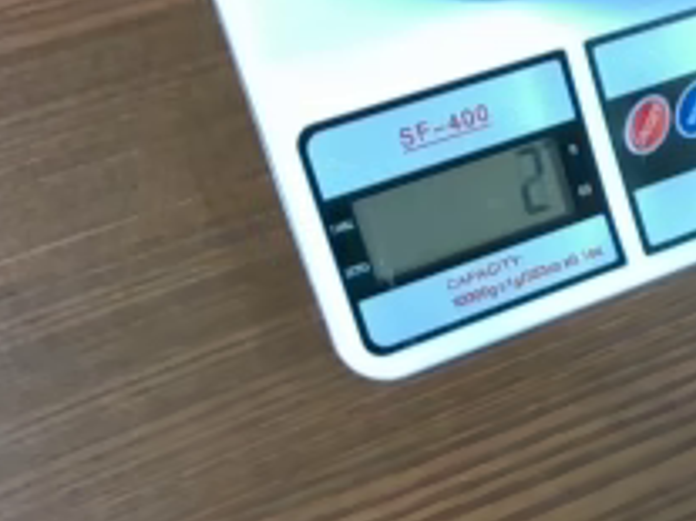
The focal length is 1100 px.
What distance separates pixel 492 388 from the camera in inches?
10.79

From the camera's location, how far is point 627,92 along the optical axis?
26.1 centimetres

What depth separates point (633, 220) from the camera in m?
0.26

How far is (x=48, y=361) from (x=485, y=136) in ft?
0.36

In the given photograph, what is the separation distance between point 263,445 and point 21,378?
5.5 cm

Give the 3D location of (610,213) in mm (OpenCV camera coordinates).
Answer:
(65, -11, 263)

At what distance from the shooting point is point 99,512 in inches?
10.38

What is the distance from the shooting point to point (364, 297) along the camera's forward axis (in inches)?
10.04

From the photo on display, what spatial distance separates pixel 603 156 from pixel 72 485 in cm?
14.4

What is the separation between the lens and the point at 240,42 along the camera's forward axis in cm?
25.1

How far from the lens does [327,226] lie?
0.25m

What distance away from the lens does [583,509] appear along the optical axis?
0.28m

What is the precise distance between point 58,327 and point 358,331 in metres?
0.07

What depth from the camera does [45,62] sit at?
0.27 meters

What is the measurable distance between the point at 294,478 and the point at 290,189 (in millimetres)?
70

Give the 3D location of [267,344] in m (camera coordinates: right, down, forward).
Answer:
(-0.018, 0.020, 0.269)

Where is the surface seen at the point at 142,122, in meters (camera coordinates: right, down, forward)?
(-0.046, -0.032, 0.269)
